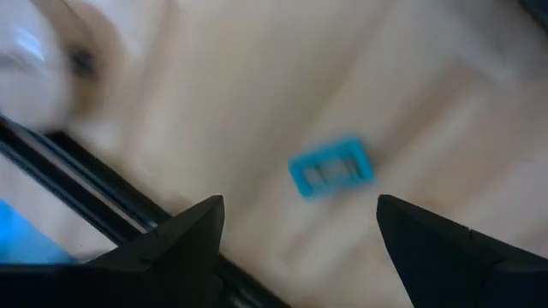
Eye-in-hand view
Q1. How wide is the teal block from the gripper's point of view? No need to be exact.
A1. About 4 centimeters.

Q2. What is the longest dimension of the teal block? No need to be exact.
A2. close to 6 centimeters

Q3. Depth to the teal block, please. No need to be exact.
A3. The teal block sits about 23 centimeters away.

